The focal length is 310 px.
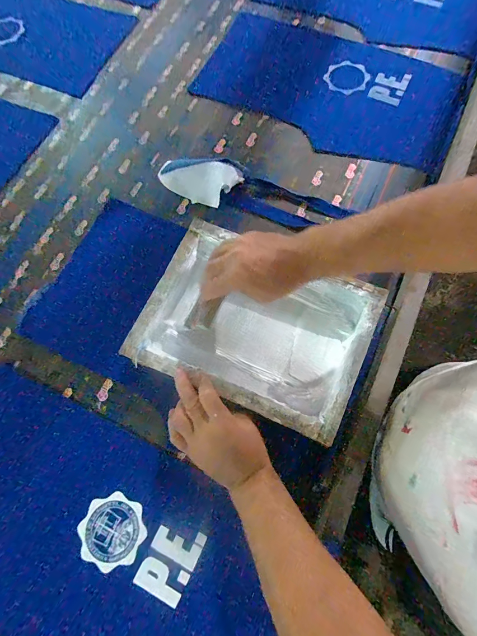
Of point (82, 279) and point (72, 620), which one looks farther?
point (82, 279)

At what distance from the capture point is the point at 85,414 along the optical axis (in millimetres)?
471

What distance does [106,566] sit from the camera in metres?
0.406

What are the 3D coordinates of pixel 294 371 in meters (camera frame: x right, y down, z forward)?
(0.086, 0.082, 0.474)

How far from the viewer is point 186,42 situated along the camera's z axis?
0.731m

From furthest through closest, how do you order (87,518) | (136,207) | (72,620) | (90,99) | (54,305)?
(90,99) → (136,207) → (54,305) → (87,518) → (72,620)

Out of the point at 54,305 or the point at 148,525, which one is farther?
the point at 54,305

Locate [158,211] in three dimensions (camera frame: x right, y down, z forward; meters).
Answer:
(-0.149, -0.198, 0.595)

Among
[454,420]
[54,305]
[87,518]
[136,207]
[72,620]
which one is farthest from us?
[136,207]

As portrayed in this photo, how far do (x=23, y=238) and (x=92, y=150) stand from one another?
0.232 m

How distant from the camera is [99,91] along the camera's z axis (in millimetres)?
719

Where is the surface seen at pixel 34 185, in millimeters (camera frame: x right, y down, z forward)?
(-407, -264, 643)

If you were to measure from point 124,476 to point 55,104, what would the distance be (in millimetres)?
774

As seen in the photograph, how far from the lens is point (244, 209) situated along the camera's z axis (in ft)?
1.864

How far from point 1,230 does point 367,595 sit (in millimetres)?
784

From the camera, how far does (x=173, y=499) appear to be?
0.437 meters

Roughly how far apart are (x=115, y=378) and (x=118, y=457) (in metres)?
0.117

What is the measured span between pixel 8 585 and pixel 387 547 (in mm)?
441

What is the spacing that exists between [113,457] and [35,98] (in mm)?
785

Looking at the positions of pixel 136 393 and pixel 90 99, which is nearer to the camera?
pixel 136 393

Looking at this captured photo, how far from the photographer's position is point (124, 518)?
423 mm

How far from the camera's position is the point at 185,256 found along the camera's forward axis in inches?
19.93

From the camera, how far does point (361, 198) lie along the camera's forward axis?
576 millimetres
